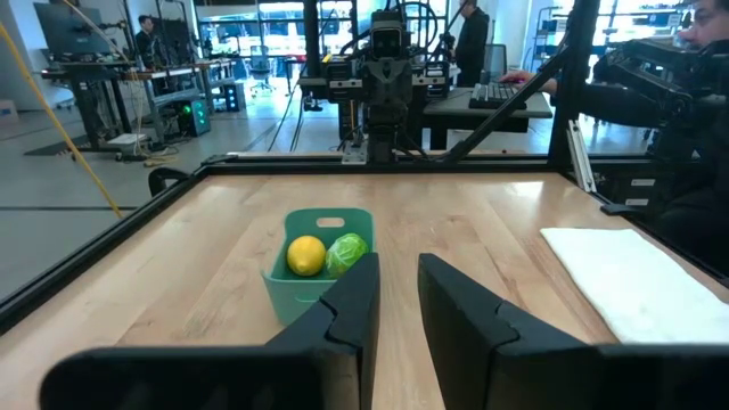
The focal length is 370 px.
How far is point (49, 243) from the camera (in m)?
2.187
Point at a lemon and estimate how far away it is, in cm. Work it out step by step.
Location: (308, 252)
Edges: (287, 256), (325, 256)
Apparent span = 325 - 287 = 38 px
Actual span ~ 3.9 cm
Distance from the camera = focal length * actual span / apparent span = 370 * 3.9 / 38 = 38.0 cm
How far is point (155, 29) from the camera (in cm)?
386.0
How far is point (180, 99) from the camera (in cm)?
419.4
